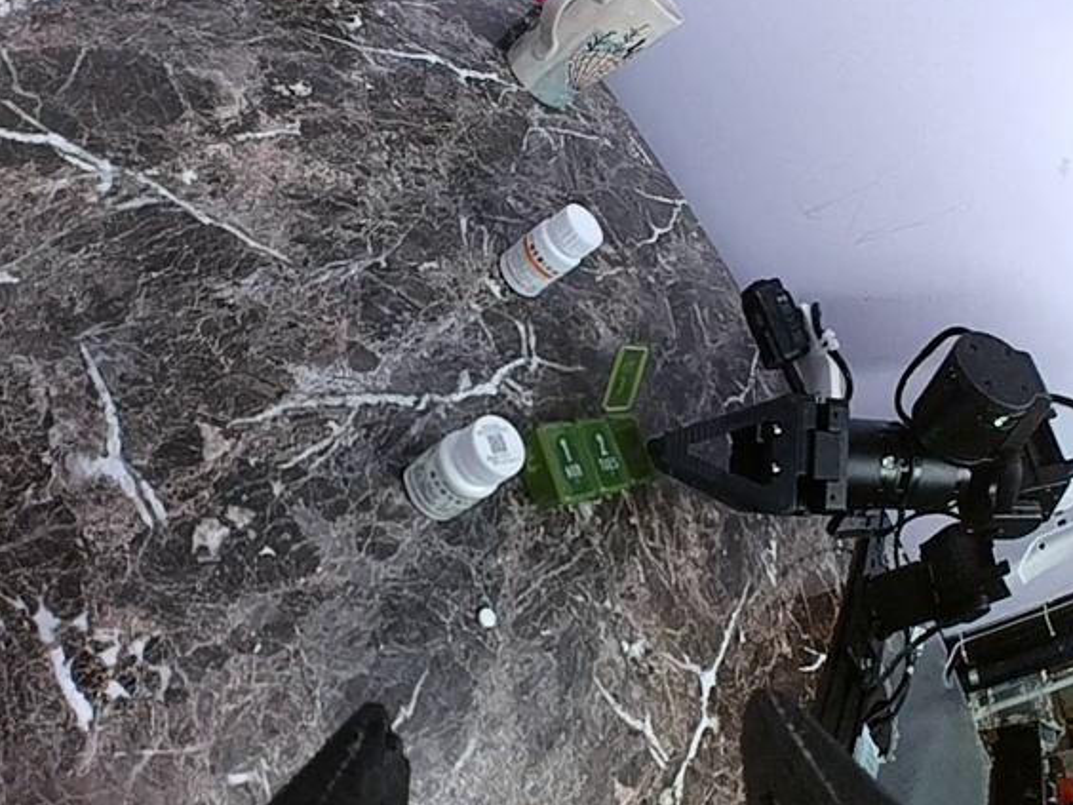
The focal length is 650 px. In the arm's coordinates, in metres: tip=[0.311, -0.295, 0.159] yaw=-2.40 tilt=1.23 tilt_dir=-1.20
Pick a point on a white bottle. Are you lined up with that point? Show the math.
White bottle: at (461, 469)
Going straight down, the gripper lands at: (257, 749)
Error right in the picture: about 0.047 m
Error up in the picture: about 0.114 m
Picture right, in the arm's axes = (cos(yaw), sin(yaw)) = (cos(-2.40), sin(-2.40)) = (-0.737, -0.675)
Picture up, in the arm's axes = (-sin(yaw), cos(yaw)) = (0.675, -0.737)
Move = error right * picture right + error up * picture up = 0.047 * (-0.737, -0.675) + 0.114 * (0.675, -0.737) = (0.042, -0.116) m
Goal = tip + move = (0.311, -0.295) + (0.042, -0.116) = (0.353, -0.411) m
Length of the move = sqrt(0.042^2 + (-0.116)^2) = 0.123 m
Lined up (within 0.02 m)? 0.123 >= 0.02, so no
